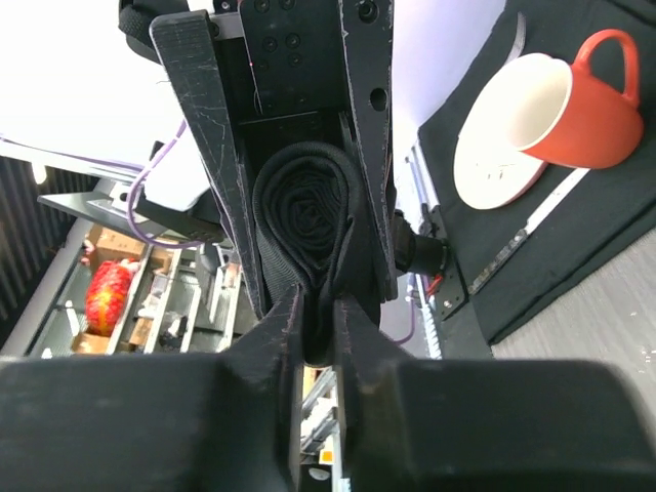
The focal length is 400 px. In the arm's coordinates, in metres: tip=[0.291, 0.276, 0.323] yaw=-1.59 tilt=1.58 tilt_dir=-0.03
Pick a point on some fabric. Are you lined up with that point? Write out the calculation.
Fabric: at (315, 226)
Spot straight below the gripper: (322, 293)
Gap right in the image ≈ 0.018 m
Gap up in the image ≈ 0.016 m
Image right, in the arm's axes = (cos(yaw), sin(yaw)) = (cos(-1.59), sin(-1.59)) = (-0.019, -1.000)
Image up, in the arm's axes = (-sin(yaw), cos(yaw)) = (1.000, -0.019)
Move = gap right · image right + gap up · image up = 0.018 · (-0.019, -1.000) + 0.016 · (1.000, -0.019) = (0.016, -0.018) m
Goal = tip + move = (0.291, 0.276) + (0.016, -0.018) = (0.307, 0.258) m
Length of the move = √(0.016² + (-0.018)²) = 0.024 m
Lined up (within 0.02 m)? 0.024 ≥ 0.02, so no
